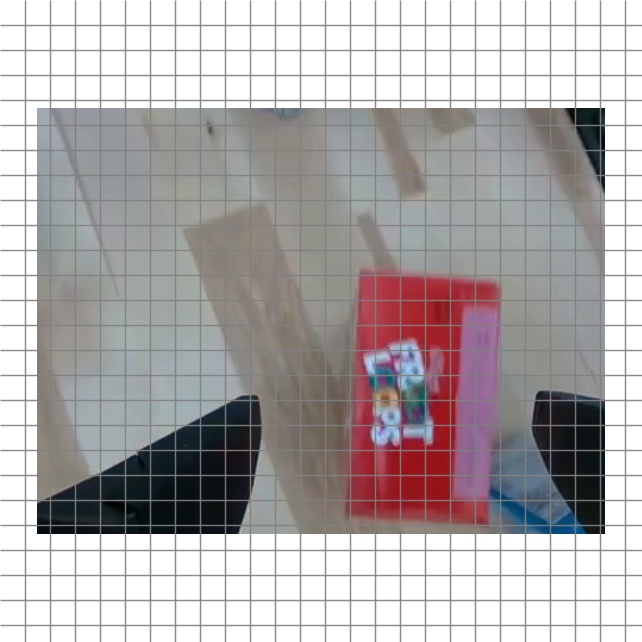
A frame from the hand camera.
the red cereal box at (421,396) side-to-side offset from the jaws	Right: 1.0 centimetres
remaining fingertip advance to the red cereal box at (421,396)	2.7 centimetres
